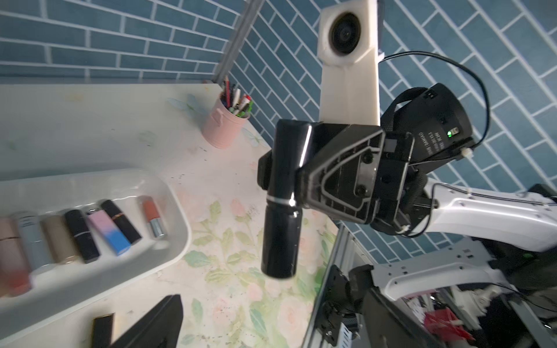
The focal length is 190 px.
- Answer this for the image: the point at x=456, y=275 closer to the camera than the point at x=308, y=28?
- Yes
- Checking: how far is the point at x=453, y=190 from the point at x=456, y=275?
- The distance from the point at x=453, y=190 to the point at x=456, y=275 is 0.188 m.
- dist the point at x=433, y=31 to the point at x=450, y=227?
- A string stretched from the point at x=433, y=31 to the point at x=450, y=227 would measure 0.472 m.
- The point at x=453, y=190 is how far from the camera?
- From the viewpoint of this photo, the point at x=453, y=190 is 0.258 m away.
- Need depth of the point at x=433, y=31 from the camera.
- As far as I can tell, the point at x=433, y=31 is 0.468 m from the camera.
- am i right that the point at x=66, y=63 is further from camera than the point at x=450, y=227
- Yes
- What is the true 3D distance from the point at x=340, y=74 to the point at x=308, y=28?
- The direct distance between the point at x=340, y=74 and the point at x=308, y=28 works out to 0.592 m.
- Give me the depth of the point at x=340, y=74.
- Seen from the camera, the point at x=340, y=74 lies at a depth of 0.130 m.
